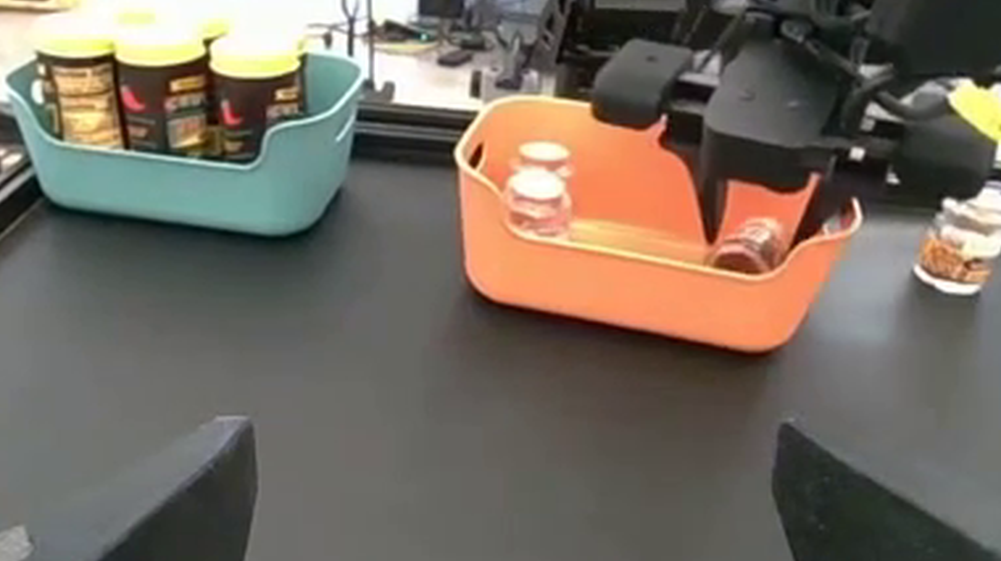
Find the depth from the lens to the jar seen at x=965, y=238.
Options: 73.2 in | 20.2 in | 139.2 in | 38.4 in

20.2 in

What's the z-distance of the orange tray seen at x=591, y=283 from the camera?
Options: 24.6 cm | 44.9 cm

44.9 cm

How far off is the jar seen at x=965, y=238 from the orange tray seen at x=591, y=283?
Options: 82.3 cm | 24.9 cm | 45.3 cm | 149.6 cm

24.9 cm

